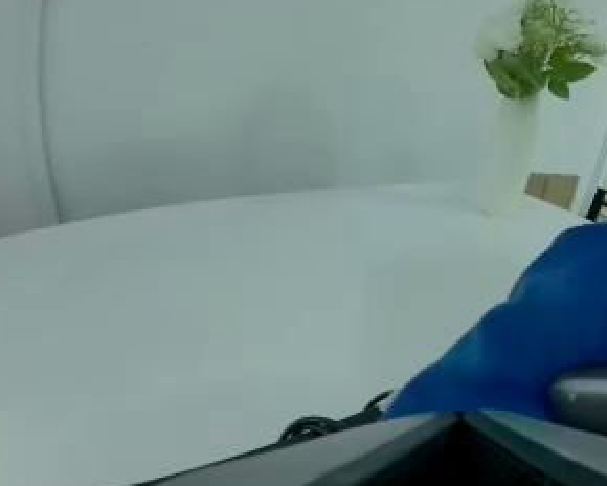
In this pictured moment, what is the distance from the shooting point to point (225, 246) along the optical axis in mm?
328

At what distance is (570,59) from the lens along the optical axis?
233 millimetres

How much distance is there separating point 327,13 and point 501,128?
36.8 centimetres

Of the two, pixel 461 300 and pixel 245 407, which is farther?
pixel 461 300

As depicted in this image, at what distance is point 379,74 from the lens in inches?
22.52

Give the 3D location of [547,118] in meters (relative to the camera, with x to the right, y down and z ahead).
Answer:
(0.755, -0.436, 0.775)

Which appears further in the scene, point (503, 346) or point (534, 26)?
point (534, 26)

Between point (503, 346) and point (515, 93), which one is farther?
point (515, 93)

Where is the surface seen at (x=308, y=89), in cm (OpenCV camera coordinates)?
(-0.5, -27.1, 55.4)

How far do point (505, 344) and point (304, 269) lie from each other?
0.203m

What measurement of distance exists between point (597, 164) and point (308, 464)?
5.562 feet

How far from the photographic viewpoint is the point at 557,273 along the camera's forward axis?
3.42 inches

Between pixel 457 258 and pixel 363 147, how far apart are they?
1.344ft

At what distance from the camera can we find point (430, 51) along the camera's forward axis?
573 millimetres

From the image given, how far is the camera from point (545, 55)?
0.243m

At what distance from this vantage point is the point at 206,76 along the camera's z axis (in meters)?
0.501

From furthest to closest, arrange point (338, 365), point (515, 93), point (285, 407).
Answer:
1. point (515, 93)
2. point (338, 365)
3. point (285, 407)

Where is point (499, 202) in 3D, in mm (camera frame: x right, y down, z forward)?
(265, -60, 377)

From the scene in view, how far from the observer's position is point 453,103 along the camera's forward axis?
648 millimetres

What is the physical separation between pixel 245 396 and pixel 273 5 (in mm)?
549

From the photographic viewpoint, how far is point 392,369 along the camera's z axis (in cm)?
17.7

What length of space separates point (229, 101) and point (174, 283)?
362 mm

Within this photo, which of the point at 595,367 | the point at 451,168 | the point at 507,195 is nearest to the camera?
the point at 595,367
